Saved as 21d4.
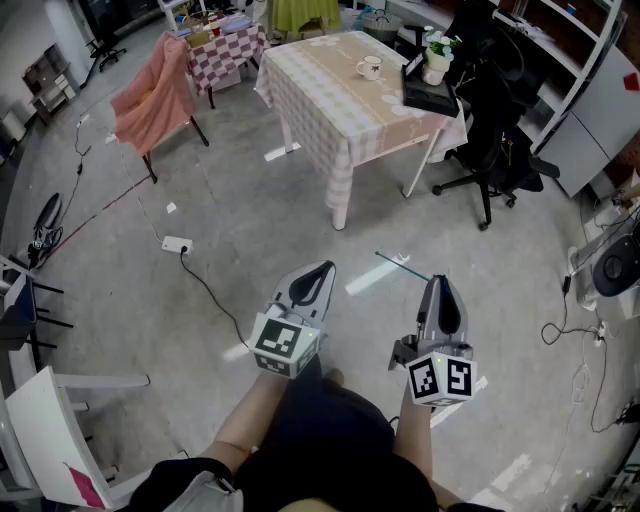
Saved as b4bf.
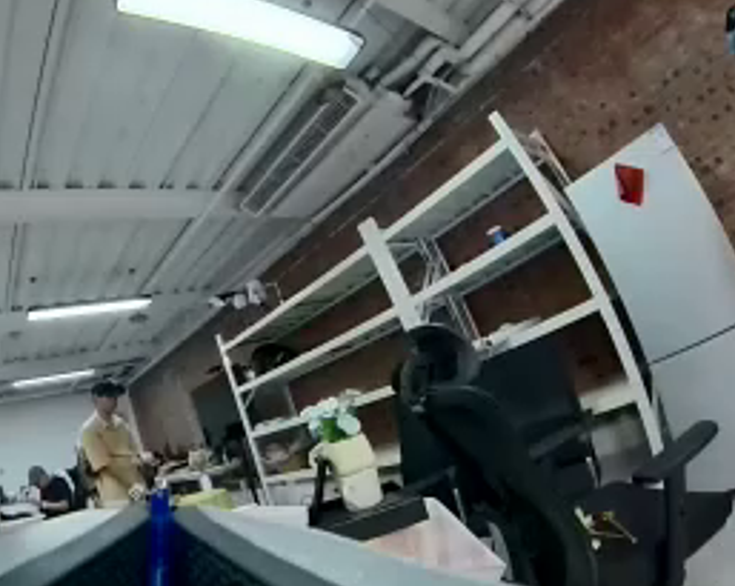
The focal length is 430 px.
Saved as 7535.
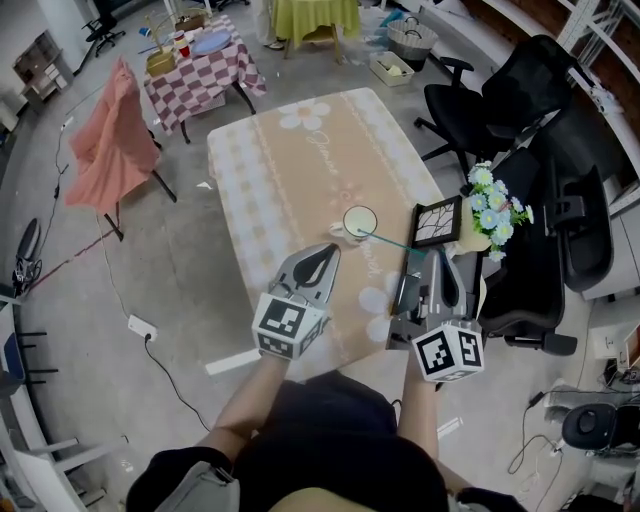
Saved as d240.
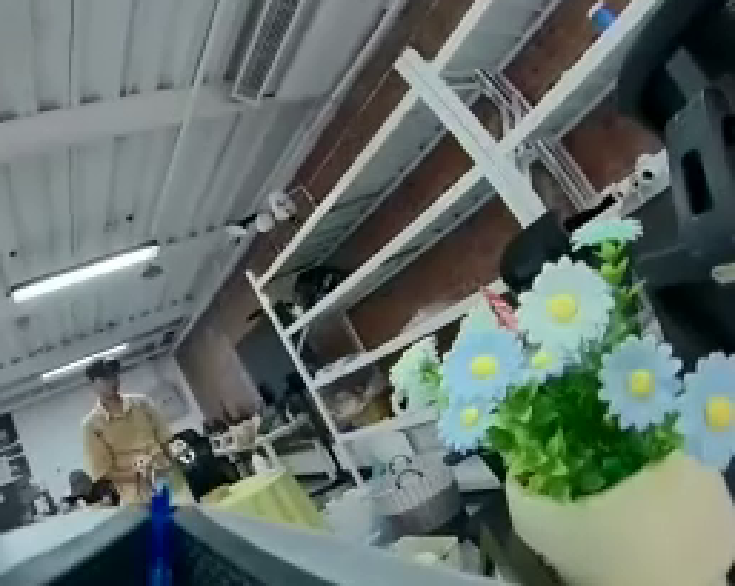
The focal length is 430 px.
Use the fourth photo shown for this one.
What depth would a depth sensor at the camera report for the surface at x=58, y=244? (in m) about 2.71 m
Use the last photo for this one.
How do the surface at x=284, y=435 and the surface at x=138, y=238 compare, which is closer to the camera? the surface at x=138, y=238
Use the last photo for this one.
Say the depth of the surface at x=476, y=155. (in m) about 1.78 m
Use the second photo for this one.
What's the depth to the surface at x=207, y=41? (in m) about 1.94 m
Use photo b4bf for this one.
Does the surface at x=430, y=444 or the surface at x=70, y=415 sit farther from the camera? the surface at x=70, y=415
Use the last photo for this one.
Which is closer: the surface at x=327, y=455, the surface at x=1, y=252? the surface at x=1, y=252
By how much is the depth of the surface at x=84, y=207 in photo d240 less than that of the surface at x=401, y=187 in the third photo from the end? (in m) 0.74 m
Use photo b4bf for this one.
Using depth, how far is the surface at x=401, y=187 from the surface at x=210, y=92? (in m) about 1.56 m
